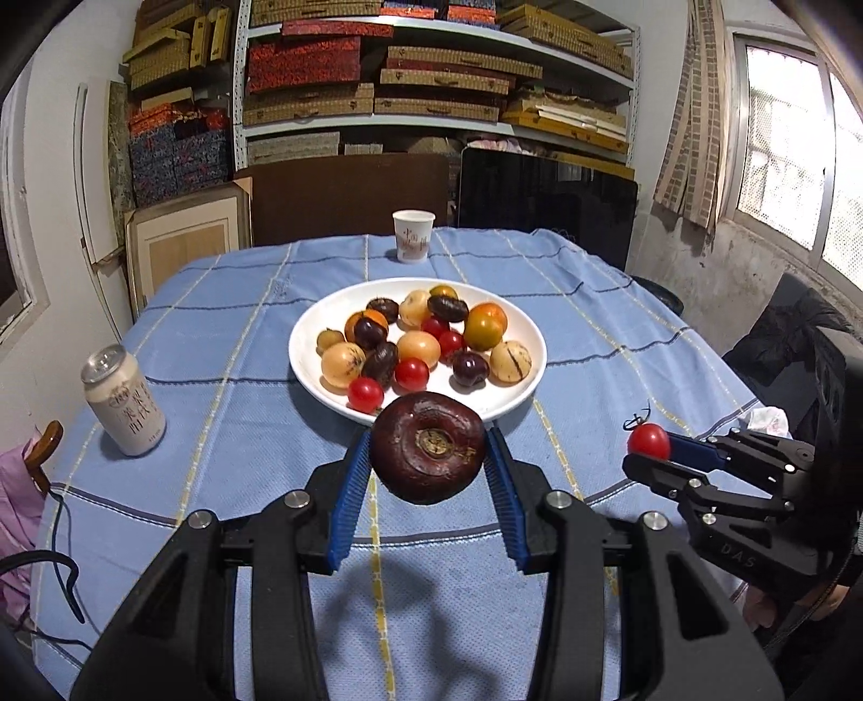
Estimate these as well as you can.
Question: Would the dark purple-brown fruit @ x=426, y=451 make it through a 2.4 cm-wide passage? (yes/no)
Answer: no

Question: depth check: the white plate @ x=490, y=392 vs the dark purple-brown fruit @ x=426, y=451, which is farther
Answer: the white plate

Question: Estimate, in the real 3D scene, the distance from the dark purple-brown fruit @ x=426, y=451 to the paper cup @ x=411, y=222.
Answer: about 47.8 cm

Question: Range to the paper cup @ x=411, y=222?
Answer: about 51.6 cm

